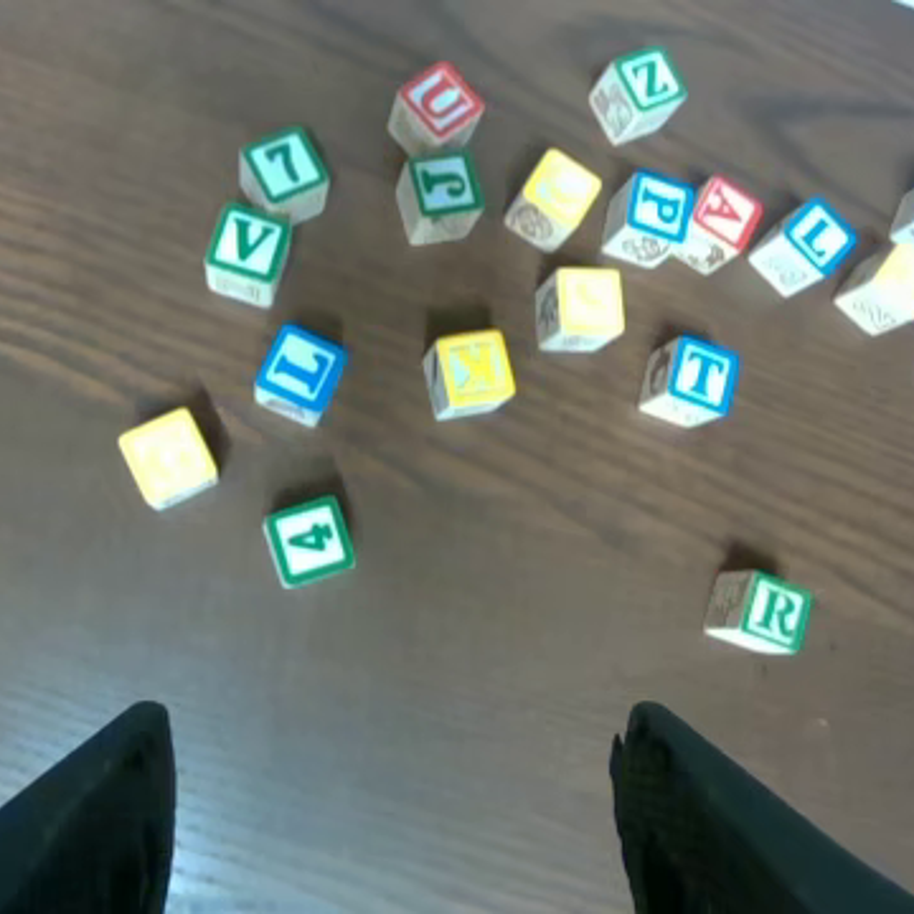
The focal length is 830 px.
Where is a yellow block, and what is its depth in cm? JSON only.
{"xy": [562, 189], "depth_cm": 37.7}
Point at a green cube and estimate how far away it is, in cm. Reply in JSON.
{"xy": [308, 534], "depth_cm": 33.4}
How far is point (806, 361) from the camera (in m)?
0.419
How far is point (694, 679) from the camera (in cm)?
38.3
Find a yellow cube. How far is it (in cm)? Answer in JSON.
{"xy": [166, 455], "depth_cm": 32.9}
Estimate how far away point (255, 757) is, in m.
0.346
